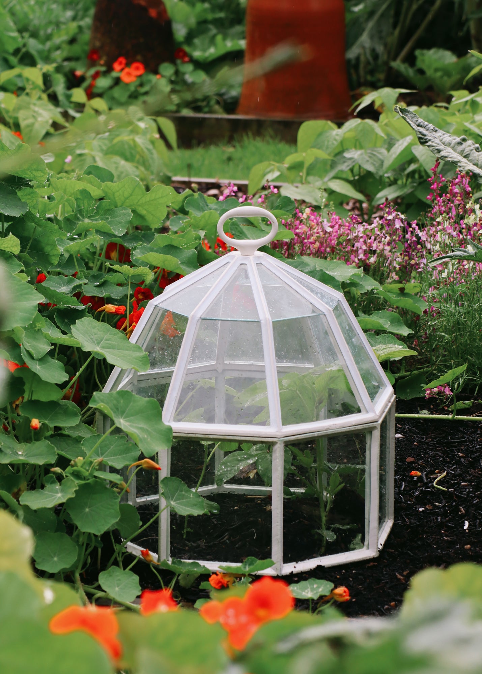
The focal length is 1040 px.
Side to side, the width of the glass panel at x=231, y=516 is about 0.20 m.
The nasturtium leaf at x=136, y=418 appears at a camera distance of 1.55 m.
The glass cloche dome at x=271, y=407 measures 0.45 m across.
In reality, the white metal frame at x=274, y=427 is 0.44 m wide.
